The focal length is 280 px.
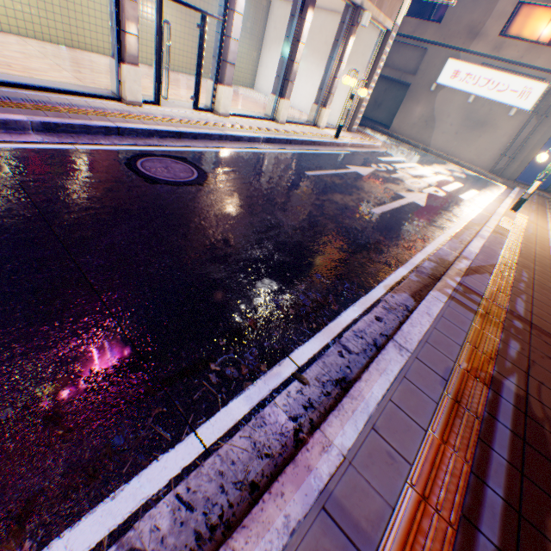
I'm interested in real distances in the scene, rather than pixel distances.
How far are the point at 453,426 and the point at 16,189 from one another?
5271mm

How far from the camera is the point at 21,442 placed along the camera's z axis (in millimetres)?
1591

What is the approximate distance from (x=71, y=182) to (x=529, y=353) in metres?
6.37

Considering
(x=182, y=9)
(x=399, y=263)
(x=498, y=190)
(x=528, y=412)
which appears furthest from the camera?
(x=498, y=190)

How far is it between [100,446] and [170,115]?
7803mm

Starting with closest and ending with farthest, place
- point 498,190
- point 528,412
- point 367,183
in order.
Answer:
point 528,412 → point 367,183 → point 498,190

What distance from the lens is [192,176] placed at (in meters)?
5.14

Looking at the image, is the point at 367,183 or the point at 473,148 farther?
the point at 473,148

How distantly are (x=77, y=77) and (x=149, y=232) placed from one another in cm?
766

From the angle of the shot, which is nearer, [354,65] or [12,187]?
[12,187]

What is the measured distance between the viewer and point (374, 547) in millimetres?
1500

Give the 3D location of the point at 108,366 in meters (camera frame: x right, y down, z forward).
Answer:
(-1.24, 0.68, 2.06)

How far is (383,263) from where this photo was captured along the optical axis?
4.59m

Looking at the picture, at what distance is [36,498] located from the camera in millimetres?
1438

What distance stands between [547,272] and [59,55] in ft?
50.6

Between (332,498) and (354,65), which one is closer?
(332,498)

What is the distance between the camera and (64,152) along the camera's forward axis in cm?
445

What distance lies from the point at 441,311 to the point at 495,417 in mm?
1376

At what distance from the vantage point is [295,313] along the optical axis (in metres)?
3.06

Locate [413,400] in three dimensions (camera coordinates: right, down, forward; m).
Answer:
(1.17, 1.06, 2.33)

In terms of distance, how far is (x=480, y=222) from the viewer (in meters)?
8.53

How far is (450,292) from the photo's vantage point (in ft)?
13.2

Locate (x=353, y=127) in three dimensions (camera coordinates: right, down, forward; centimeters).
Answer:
(415, -787, 1468)
